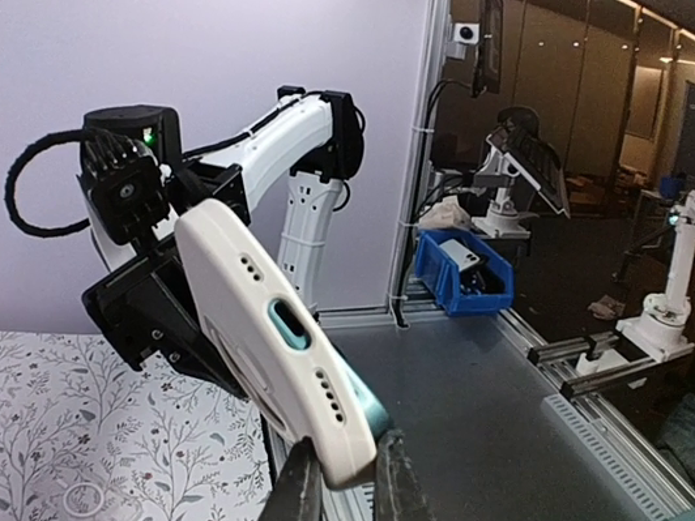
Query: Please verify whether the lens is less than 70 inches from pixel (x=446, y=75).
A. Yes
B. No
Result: A
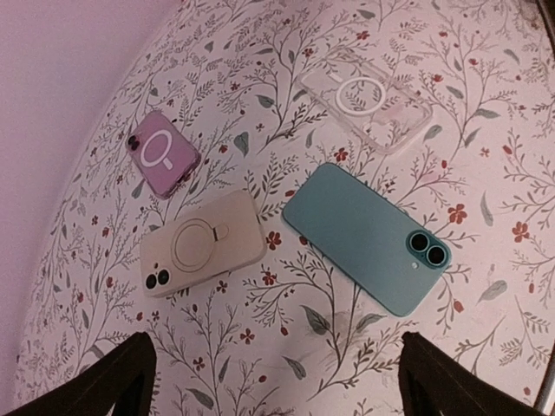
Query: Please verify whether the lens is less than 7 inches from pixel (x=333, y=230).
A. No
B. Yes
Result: A
